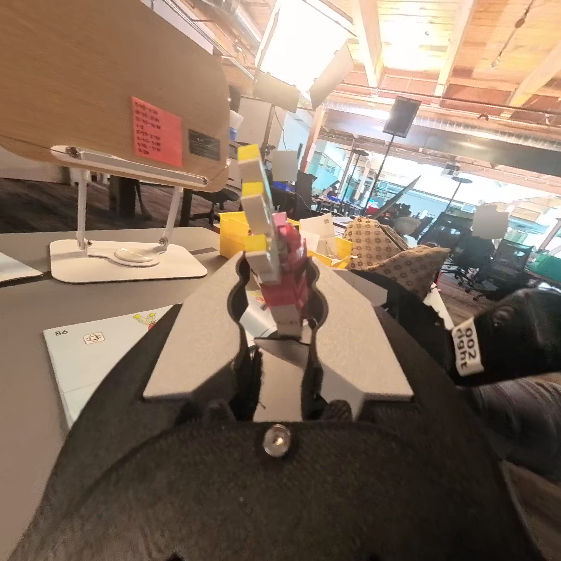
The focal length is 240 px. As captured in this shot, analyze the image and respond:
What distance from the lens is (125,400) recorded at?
2.40 inches

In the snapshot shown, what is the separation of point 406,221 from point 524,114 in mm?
4013

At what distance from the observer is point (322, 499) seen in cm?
4.2

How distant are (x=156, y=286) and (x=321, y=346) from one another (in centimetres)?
37.2

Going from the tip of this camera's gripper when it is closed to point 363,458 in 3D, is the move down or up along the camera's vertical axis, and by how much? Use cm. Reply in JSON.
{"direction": "down", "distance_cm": 5.1}

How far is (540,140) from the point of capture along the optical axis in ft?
13.55

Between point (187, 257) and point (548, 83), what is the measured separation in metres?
6.05

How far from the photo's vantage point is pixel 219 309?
0.09m

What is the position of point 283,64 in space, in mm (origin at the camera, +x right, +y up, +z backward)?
(11, 713, -777)

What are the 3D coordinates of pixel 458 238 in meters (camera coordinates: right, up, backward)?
(2.446, 0.579, -3.227)

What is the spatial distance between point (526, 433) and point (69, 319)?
487mm

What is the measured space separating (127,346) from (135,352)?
221 millimetres

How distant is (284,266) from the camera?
122 mm

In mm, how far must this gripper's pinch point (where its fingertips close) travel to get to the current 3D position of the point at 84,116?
355

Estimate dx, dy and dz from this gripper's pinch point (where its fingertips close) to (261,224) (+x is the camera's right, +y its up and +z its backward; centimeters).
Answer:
(-0.8, 0.9, 5.2)

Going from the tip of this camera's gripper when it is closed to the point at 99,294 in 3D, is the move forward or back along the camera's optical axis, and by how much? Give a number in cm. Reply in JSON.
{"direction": "forward", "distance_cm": 16.9}

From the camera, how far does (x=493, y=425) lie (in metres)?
0.23

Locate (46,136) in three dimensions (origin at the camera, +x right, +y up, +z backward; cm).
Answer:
(-27.7, 17.0, -27.9)

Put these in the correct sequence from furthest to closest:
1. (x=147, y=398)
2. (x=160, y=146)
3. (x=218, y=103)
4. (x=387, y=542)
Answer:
(x=218, y=103), (x=160, y=146), (x=147, y=398), (x=387, y=542)

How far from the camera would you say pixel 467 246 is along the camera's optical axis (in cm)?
378.4

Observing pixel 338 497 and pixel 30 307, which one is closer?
pixel 338 497

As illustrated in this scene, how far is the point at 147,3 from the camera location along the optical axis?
363.3 cm

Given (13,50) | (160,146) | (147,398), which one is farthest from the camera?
(160,146)

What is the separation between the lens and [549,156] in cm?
425.0

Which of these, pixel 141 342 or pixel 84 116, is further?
pixel 84 116

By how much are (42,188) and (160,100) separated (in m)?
3.68

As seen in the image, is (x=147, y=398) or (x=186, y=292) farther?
(x=186, y=292)
